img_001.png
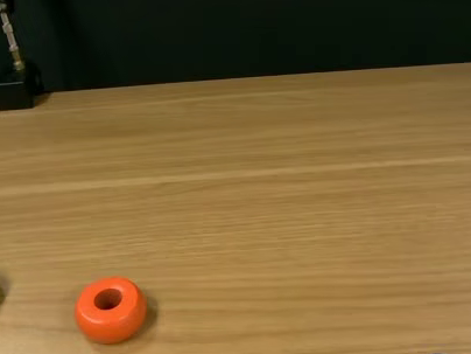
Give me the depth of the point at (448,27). approximately 26.6 inches
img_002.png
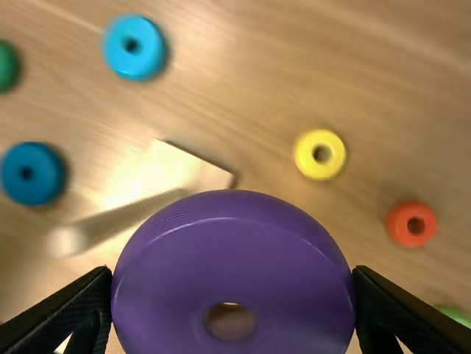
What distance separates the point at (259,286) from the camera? approximately 3.2 inches
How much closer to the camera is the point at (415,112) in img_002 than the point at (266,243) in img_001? 2.4 inches
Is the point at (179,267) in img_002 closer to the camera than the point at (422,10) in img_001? yep
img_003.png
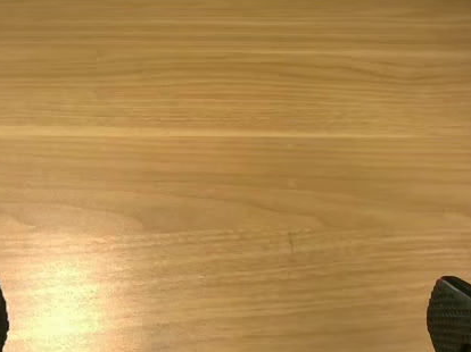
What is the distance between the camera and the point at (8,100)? approximately 12.3 inches
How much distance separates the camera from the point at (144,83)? approximately 13.4 inches
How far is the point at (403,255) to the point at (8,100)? approximately 11.1 inches
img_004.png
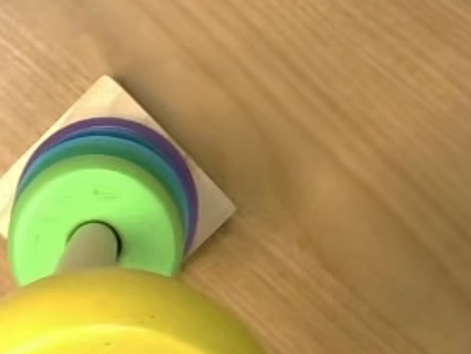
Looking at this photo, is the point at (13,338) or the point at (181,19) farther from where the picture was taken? the point at (181,19)
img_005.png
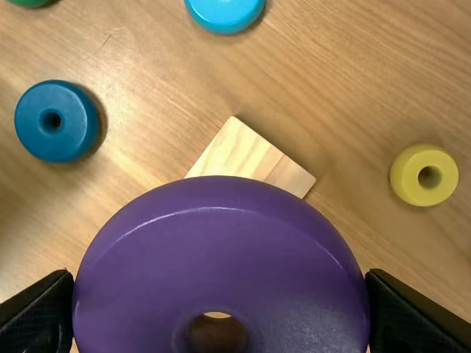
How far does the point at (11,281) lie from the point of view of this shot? approximately 12.2 inches
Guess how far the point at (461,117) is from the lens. approximately 11.2 inches
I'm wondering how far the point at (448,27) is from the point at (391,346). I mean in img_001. approximately 21.8 inches
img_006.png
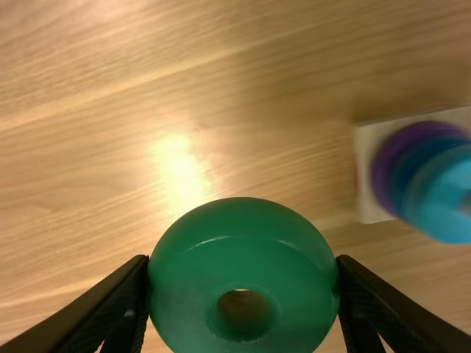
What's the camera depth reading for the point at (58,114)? approximately 9.0 inches
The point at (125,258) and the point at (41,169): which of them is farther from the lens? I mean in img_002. the point at (41,169)
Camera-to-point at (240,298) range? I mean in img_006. approximately 3.5 inches
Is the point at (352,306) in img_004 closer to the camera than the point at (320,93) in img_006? nope
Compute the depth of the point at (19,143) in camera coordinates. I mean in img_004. approximately 11.6 inches
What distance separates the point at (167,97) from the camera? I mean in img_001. approximately 22.6 inches
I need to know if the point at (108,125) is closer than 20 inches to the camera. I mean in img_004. yep
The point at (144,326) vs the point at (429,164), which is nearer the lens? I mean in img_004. the point at (144,326)
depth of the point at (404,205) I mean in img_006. approximately 7.3 inches
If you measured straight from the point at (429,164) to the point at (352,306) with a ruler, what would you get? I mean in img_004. approximately 3.0 inches
